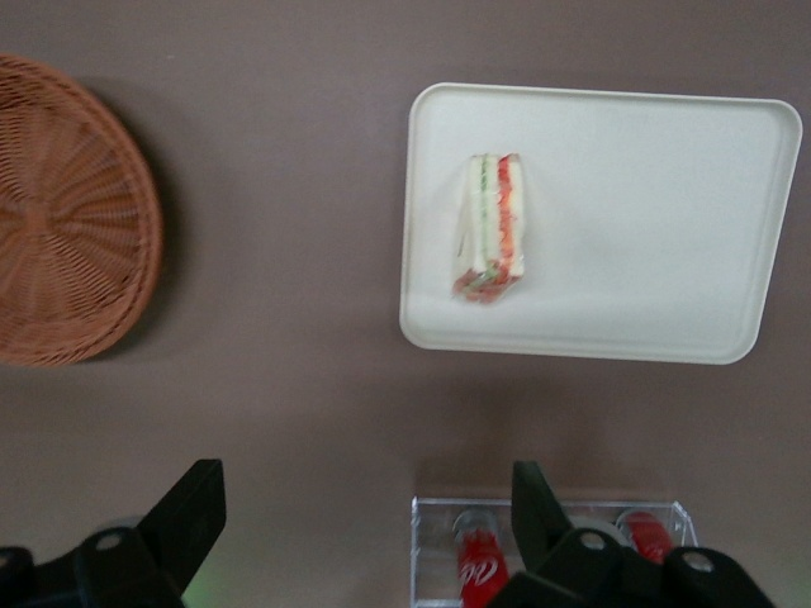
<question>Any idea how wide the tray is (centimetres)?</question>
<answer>26.9 cm.</answer>
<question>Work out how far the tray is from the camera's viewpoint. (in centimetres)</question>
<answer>50.0 cm.</answer>
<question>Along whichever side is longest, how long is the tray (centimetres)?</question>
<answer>38.4 cm.</answer>
